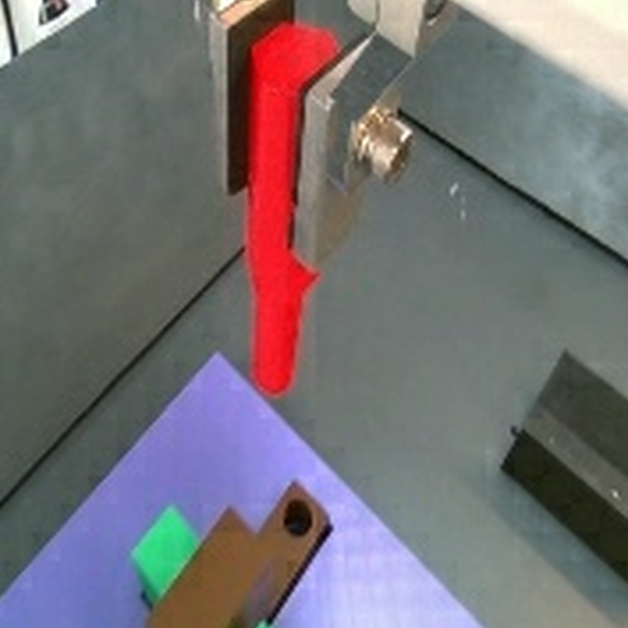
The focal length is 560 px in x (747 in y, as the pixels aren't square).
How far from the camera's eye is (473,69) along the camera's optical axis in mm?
633

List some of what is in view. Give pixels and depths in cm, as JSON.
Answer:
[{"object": "large lavender slab", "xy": [392, 615], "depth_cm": 34.6}]

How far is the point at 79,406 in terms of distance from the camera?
0.441 metres

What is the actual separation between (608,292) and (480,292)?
12.3 cm

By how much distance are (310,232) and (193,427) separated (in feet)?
0.949

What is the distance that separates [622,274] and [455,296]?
169 millimetres

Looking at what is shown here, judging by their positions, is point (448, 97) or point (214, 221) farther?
point (448, 97)

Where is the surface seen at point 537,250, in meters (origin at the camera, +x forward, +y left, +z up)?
(0.583, -0.222, 0.048)

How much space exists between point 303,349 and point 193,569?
0.247 m

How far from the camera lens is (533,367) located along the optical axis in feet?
1.684

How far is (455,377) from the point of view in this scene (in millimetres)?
501

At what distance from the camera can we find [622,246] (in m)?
0.575

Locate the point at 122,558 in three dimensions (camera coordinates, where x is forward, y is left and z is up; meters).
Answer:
(0.344, 0.122, -0.118)

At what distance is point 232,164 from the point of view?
139 mm

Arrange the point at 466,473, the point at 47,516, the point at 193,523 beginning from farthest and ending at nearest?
the point at 466,473
the point at 47,516
the point at 193,523

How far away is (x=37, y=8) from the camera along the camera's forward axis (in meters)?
0.525

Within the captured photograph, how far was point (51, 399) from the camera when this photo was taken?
426mm

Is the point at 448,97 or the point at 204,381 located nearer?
the point at 204,381
